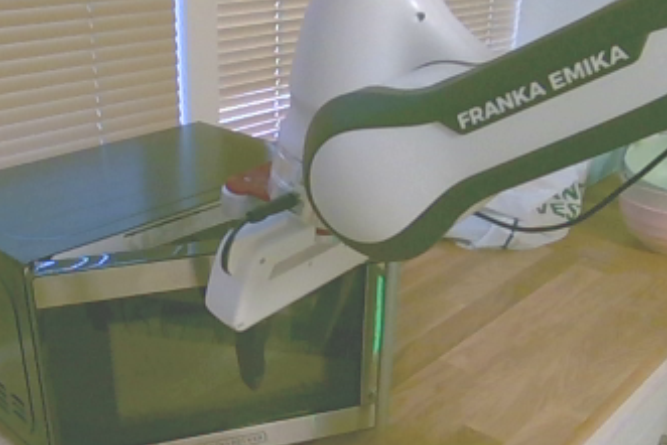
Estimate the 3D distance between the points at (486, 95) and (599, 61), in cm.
5.2
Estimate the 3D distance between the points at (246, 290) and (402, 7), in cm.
21.9
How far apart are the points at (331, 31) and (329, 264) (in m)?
0.204
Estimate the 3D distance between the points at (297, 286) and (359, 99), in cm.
22.2
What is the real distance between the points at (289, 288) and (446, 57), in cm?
21.4
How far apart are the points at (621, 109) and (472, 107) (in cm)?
6.7
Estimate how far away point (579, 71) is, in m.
0.361
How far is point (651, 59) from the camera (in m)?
0.346
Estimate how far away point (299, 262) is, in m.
0.610
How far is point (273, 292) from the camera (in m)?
0.604
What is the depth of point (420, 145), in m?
0.412
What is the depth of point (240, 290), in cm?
57.3
